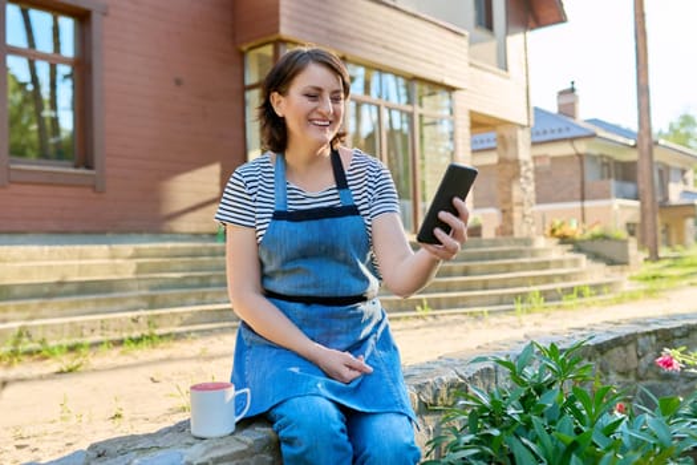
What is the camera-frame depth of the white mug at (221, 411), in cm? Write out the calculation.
Edge pixels: (190, 408), (249, 408)
Physical size across the line of sight ≈ 16.1 cm
Apparent size = 249 − 190 = 59 px
Focal length ≈ 680 px
Distance = focal length × physical size / apparent size = 680 × 16.1 / 59 = 185.6 cm
